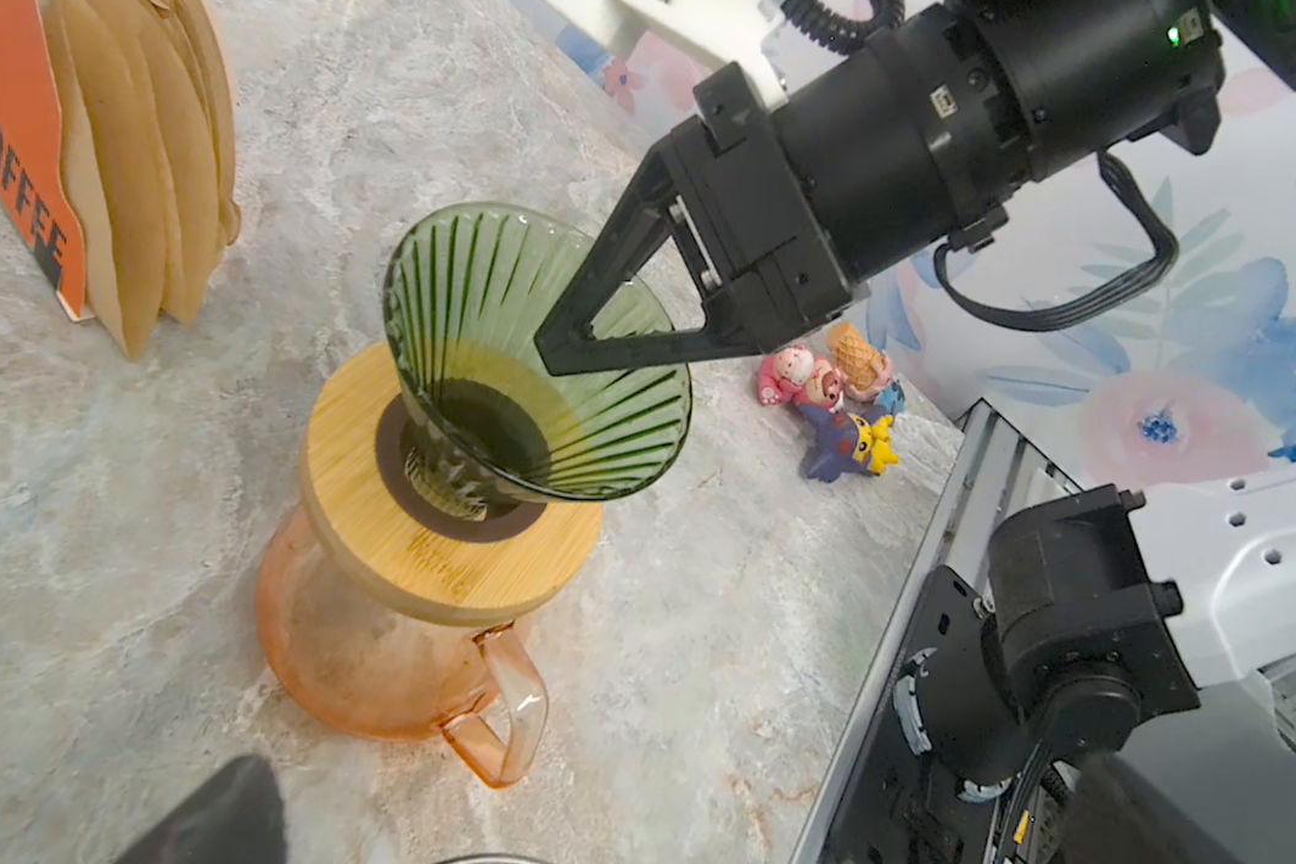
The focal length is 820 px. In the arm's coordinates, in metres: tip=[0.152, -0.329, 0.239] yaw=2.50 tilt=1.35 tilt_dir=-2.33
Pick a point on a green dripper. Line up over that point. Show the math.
Green dripper: pixel (464, 286)
Spot straight below the gripper: below the image
Error right in the image ≈ -0.030 m
Error up in the image ≈ 0.159 m
Image right, in the arm's axes = (cos(yaw), sin(yaw)) = (cos(2.50), sin(2.50)) = (-0.801, 0.598)
Image up, in the arm's axes = (-sin(yaw), cos(yaw)) = (-0.598, -0.801)
Move = error right × image right + error up × image up = -0.030 × (-0.801, 0.598) + 0.159 × (-0.598, -0.801) = (-0.071, -0.145) m
Target = tip + move = (0.152, -0.329) + (-0.071, -0.145) = (0.081, -0.474) m
Length of the move = √((-0.071)² + (-0.145)²) = 0.161 m
Lined up before moving (within 0.02 m)? 0.161 ≥ 0.02, so no
